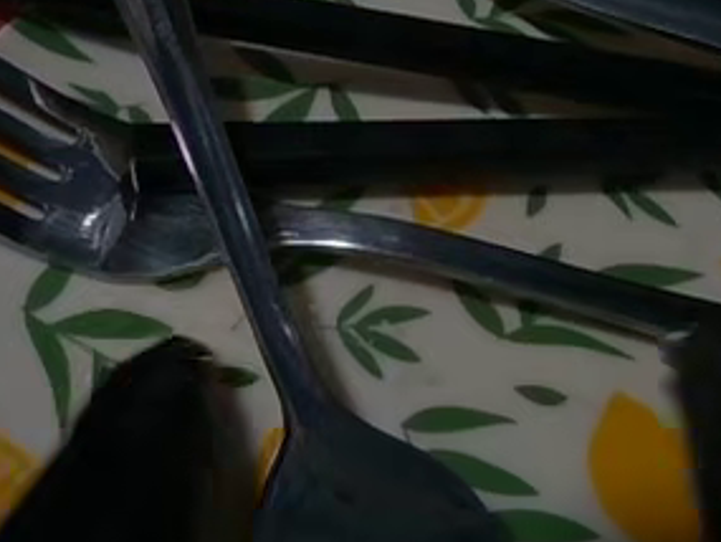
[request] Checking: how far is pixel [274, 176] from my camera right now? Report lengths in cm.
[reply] 13.2 centimeters
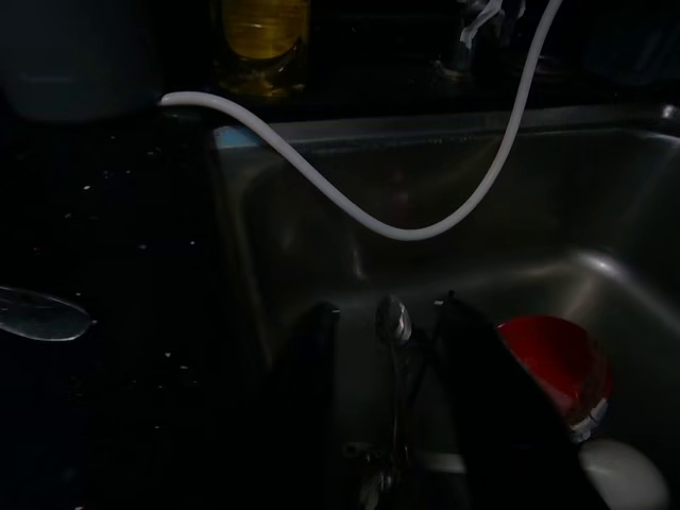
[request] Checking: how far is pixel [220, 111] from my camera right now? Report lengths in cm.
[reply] 35.9 centimeters
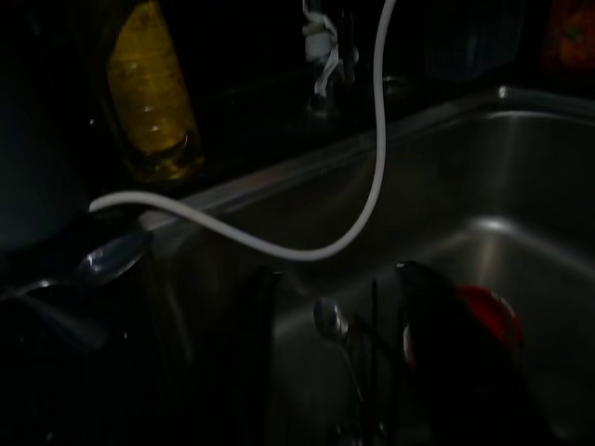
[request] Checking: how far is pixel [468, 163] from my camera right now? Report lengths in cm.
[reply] 54.1 centimeters
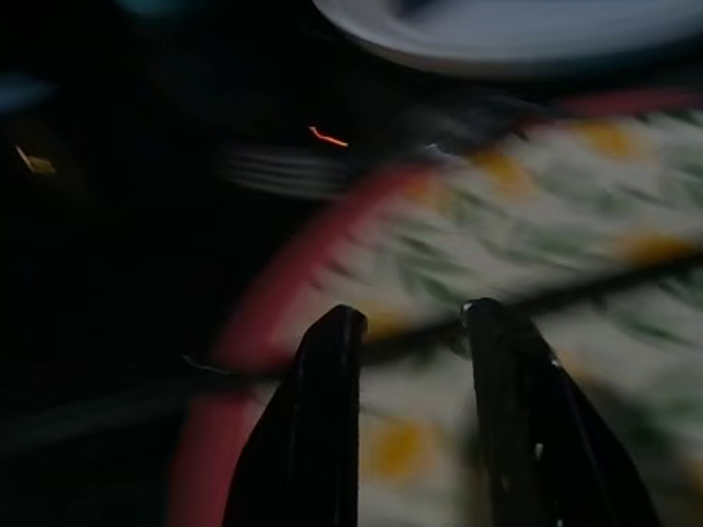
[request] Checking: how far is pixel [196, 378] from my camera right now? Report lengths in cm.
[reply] 19.8 centimeters
